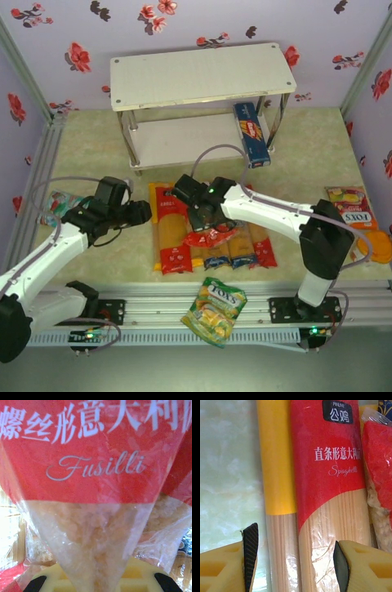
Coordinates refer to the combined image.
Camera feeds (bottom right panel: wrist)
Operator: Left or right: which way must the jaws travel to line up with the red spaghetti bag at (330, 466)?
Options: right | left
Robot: right
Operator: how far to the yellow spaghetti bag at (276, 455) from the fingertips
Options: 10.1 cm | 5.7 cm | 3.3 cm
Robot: 10.1 cm
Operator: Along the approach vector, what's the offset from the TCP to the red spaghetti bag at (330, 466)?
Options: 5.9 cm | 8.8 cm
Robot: 8.8 cm
